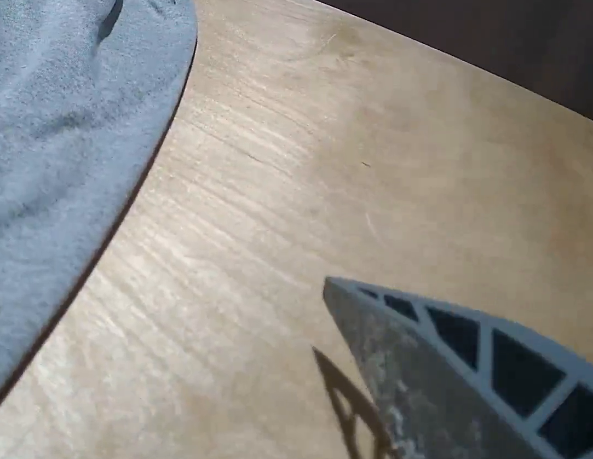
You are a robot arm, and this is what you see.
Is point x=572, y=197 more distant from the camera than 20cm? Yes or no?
Yes.
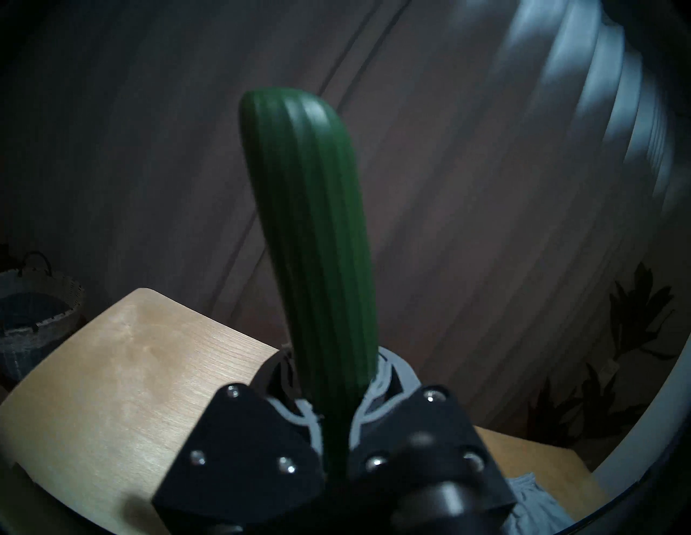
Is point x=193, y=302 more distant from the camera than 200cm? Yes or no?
No.
